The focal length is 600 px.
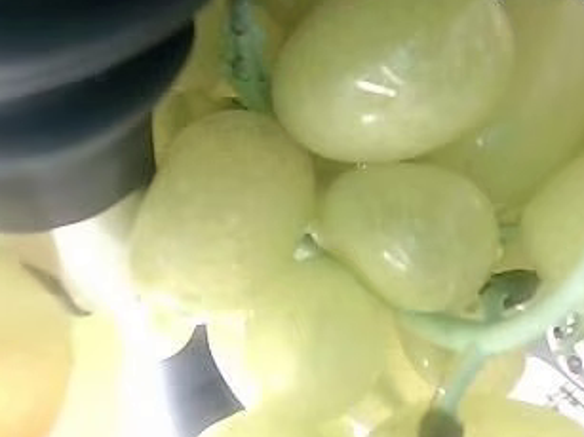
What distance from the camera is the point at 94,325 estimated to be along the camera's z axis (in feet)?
0.383

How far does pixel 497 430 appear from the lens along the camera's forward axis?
0.092 m

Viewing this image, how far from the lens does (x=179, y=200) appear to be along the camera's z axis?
85 millimetres

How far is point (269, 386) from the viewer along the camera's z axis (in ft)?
0.297

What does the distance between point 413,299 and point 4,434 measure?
73mm

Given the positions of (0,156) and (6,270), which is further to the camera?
(6,270)

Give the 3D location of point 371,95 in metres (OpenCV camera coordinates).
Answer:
(0.010, -0.015, 0.075)

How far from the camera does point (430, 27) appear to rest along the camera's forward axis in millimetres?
72

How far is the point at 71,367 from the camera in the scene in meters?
0.115

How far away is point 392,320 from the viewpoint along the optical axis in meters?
0.093

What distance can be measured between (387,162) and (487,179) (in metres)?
0.020

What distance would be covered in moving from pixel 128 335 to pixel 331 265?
1.87 inches

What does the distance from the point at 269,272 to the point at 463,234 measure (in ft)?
0.094

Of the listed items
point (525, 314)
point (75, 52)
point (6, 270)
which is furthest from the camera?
point (6, 270)

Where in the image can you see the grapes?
(392, 227)

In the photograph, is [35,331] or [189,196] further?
[35,331]

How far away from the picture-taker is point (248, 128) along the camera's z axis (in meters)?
0.086

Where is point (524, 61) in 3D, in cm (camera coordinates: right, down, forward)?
(3.5, -2.3, 8.8)
